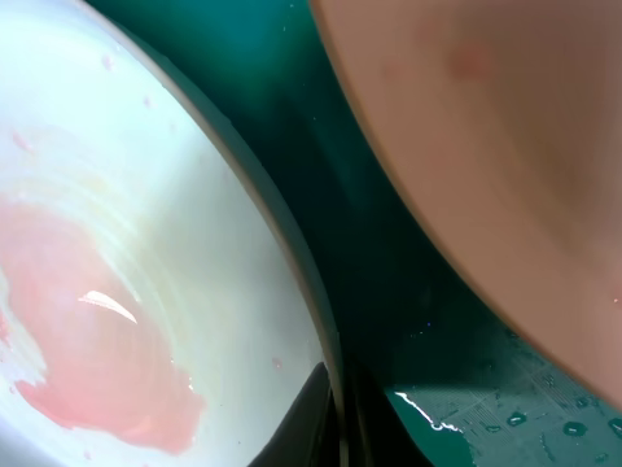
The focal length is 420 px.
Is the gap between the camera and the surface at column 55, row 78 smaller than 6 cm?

no

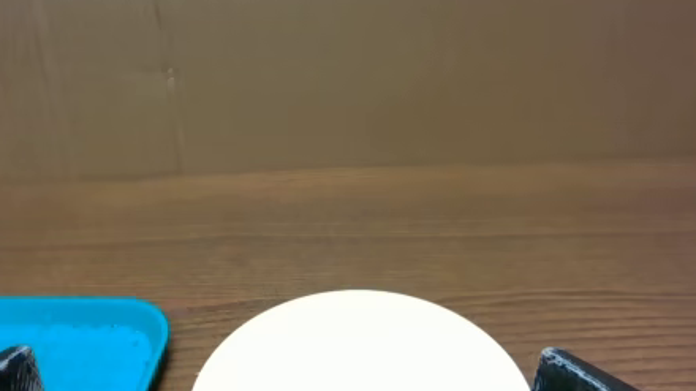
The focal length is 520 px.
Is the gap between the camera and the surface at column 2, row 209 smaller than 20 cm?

no

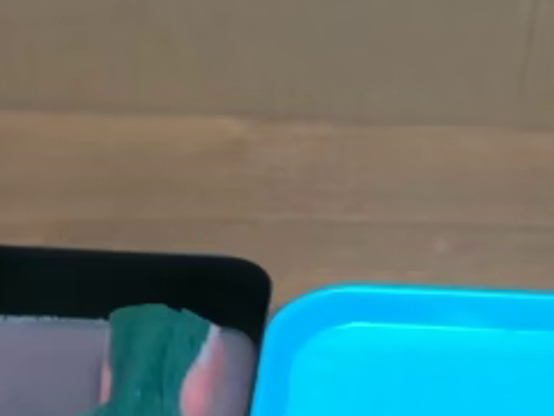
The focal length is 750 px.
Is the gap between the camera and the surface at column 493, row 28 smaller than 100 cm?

yes

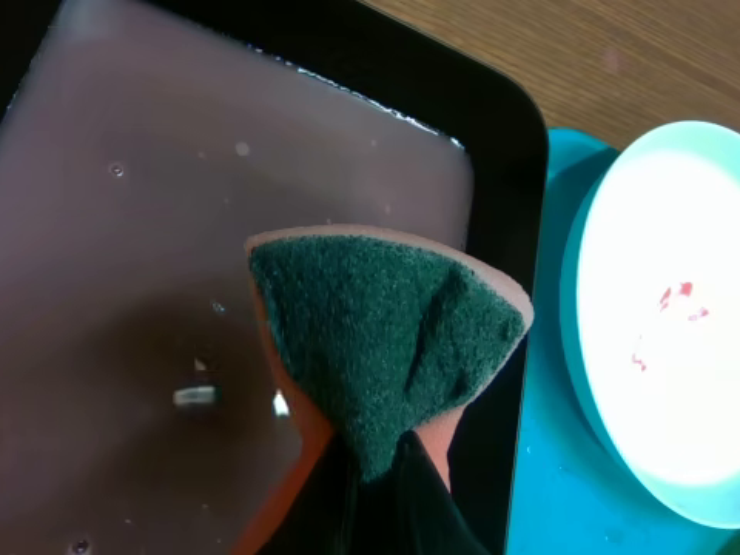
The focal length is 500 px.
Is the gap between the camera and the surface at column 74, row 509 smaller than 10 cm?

no

